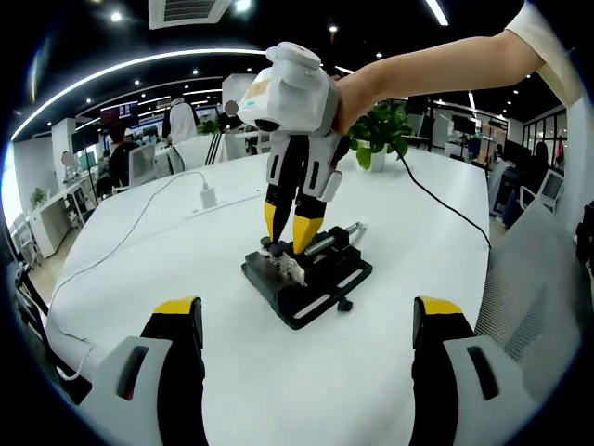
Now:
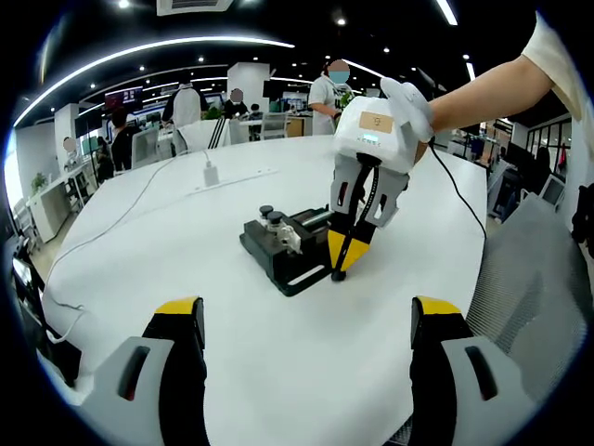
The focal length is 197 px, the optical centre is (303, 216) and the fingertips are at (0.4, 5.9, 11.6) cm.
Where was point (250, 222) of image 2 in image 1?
[251, 254]
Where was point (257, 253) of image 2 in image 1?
[261, 286]
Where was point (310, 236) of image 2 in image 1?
[314, 266]
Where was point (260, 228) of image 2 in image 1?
[262, 261]
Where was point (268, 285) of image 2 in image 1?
[274, 318]
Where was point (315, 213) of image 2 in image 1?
[318, 239]
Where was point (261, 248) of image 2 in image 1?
[265, 283]
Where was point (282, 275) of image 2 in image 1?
[287, 310]
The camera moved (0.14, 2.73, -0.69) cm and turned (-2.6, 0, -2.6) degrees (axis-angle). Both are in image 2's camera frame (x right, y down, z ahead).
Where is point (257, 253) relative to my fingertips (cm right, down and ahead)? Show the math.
In image 1: (261, 286)
Lens distortion: too large to triangulate
Depth by eye ≈ 23.7 cm
Right of the camera ≈ -5.7 cm
Down from the camera ≈ 4.5 cm
Offset = (right, down, depth) − fingertips = (-5.7, 4.5, 23.7) − (0.4, 5.9, 11.6) = (-6.1, -1.4, 12.1) cm
Between the fingers? no
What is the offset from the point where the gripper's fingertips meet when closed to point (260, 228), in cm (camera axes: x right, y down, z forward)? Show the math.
In image 1: (262, 261)
Lens distortion: small
Without the rotation = (262, 261) rotated by (2.6, 0, 2.6) degrees = (261, 250)
Parallax in y = 250 − 228 = 22 px
Pixels from centre = 250 − 216 = 34 px
Depth = (focal length × move down − pixels from centre × move ahead) ÷ parallax = (197 × 2.73 − 34 × (-0.69)) ÷ 22 = (537.81 − (-23.46)) ÷ 22 = 561.27 ÷ 22 = 25.5 cm
Right of the camera = (x − centre x) × depth ÷ focal length = (260 − 303) × 25.5 ÷ 197 = -5.6 cm
Down from the camera = (y − centre y) × depth ÷ focal length = (228 − 216) × 25.5 ÷ 197 = 1.6 cm
Offset = (right, down, depth) − fingertips = (-5.6, 1.6, 25.5) − (0.4, 5.9, 11.6) = (-6.0, -4.3, 13.9) cm
Between the fingers? no
